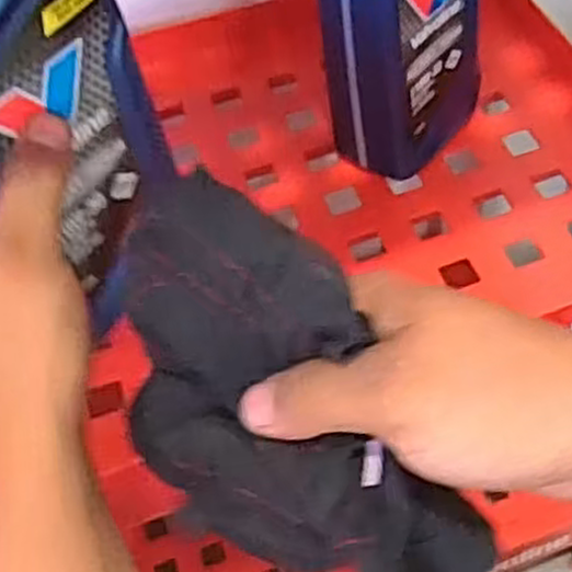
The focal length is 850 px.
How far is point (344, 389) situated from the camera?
10.38 inches

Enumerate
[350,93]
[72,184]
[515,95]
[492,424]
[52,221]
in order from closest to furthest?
[492,424] → [52,221] → [72,184] → [350,93] → [515,95]

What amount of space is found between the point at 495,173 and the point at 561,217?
5.9cm

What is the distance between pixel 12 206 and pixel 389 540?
184 mm

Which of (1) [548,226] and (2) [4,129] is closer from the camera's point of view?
(2) [4,129]

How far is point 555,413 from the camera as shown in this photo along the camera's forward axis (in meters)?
0.24

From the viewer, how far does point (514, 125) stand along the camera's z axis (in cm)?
58.9

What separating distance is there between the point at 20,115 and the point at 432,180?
30.1 cm

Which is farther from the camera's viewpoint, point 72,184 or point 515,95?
point 515,95

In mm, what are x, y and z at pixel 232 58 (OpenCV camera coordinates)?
(-40, -174, 656)

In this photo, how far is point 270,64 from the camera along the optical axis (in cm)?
66.0

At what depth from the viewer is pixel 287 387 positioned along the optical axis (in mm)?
280

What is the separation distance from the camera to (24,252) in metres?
0.32

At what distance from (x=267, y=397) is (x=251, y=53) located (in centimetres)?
43.1

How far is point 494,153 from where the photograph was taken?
1.886 feet

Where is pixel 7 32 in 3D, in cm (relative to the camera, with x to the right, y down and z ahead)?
(-10.3, -9.5, 33.0)

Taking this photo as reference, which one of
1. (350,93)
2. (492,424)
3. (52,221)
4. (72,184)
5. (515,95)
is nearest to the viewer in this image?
(492,424)

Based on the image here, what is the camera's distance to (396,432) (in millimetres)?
253

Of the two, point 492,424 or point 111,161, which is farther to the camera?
point 111,161

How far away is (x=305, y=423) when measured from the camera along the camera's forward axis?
0.905ft

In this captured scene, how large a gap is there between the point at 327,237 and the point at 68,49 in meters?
0.23

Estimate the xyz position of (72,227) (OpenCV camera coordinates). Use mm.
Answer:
(-93, -26, 388)
